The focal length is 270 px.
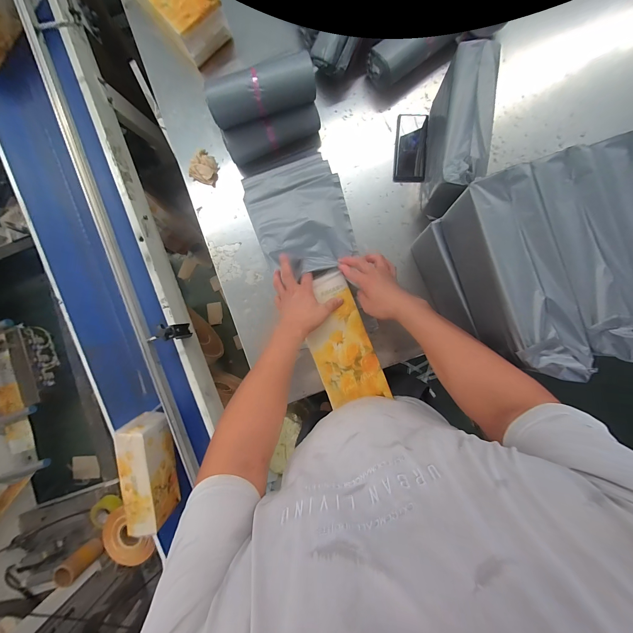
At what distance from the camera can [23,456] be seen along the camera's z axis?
135.5 centimetres

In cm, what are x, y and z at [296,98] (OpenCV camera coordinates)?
(-4.5, -49.9, 60.9)

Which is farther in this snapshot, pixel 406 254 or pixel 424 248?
pixel 406 254

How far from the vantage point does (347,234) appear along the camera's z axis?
64.4 cm

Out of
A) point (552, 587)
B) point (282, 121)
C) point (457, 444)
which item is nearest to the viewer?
point (552, 587)

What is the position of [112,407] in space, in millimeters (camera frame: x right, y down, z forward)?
(-698, 311, 908)

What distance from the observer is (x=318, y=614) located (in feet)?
0.562

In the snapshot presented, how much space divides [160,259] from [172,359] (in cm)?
34.0

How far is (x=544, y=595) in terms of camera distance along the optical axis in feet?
0.482

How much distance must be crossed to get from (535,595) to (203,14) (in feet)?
3.621

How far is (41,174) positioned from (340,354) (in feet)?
3.629

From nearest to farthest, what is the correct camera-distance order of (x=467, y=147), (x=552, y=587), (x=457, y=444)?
(x=552, y=587) < (x=457, y=444) < (x=467, y=147)

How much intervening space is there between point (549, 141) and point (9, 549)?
2767 mm

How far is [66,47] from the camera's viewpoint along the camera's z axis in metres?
0.825

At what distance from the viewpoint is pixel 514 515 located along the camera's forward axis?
0.608 ft

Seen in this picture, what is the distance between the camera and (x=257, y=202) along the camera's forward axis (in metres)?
0.709

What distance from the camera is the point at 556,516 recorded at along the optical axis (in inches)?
7.05

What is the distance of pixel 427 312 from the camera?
0.474m

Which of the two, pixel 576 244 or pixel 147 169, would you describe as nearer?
pixel 576 244

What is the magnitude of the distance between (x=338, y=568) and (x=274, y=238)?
635 millimetres

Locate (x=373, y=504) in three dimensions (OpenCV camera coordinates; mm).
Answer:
(51, 167, 236)

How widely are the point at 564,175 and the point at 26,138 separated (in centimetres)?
147.4

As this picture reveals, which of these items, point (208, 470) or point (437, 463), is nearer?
point (437, 463)
